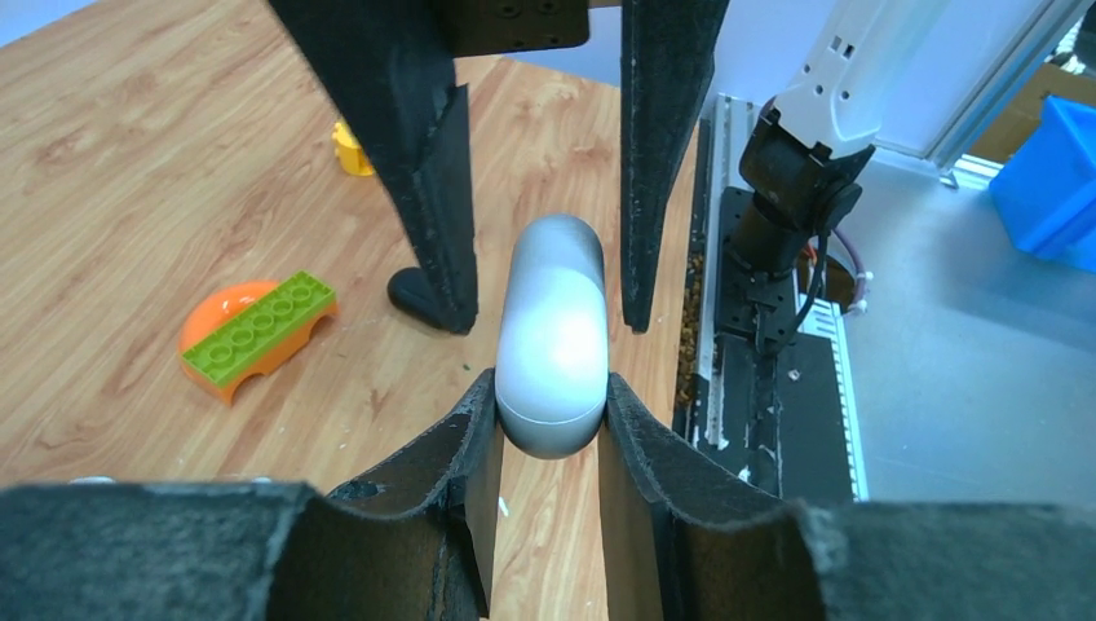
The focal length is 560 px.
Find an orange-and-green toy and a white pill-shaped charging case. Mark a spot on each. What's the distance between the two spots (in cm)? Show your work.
Orange-and-green toy: at (248, 324), depth: about 36.6 cm
White pill-shaped charging case: at (553, 337), depth: about 11.9 cm
Difference in the image plane: about 20.3 cm
Depth difference = 36.6 - 11.9 = 24.7 cm
Straight-line distance = sqrt(difference in the image plane^2 + depth difference^2) = sqrt(20.3^2 + 24.7^2) = 32.0 cm
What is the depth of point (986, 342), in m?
0.518
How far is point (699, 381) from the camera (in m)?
0.436
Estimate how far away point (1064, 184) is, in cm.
57.4
